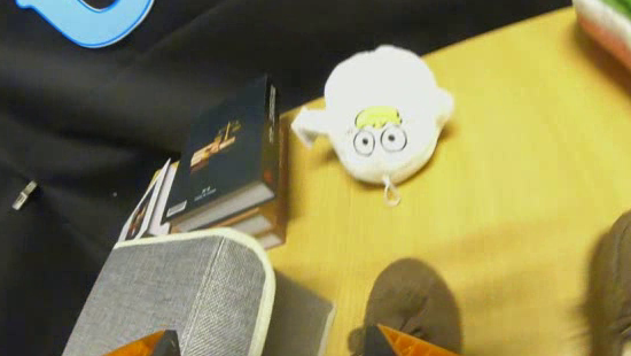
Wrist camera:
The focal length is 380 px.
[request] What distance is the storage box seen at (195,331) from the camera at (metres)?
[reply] 0.231m
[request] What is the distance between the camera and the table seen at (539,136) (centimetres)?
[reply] 39.1cm
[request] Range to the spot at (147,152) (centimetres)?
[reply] 94.7cm
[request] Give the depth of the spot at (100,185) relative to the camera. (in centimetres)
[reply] 99.0cm
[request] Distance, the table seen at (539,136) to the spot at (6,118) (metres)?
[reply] 1.244m
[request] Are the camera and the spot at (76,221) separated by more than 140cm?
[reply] no
